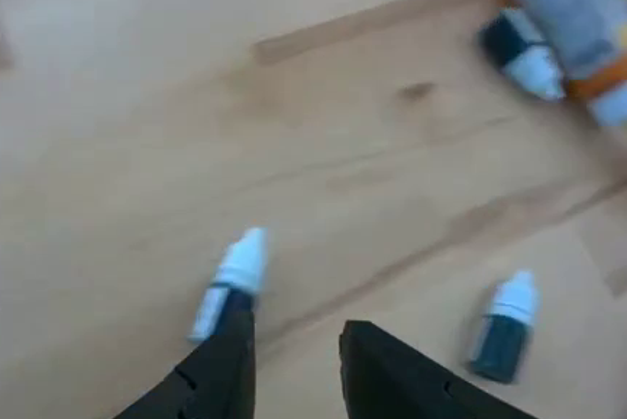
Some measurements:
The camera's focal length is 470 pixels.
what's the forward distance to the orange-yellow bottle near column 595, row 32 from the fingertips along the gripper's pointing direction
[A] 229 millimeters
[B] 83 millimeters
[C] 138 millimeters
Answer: C
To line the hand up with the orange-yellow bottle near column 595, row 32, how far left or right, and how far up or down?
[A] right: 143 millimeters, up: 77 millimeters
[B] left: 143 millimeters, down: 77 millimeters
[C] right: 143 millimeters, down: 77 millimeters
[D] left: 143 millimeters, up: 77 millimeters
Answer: A
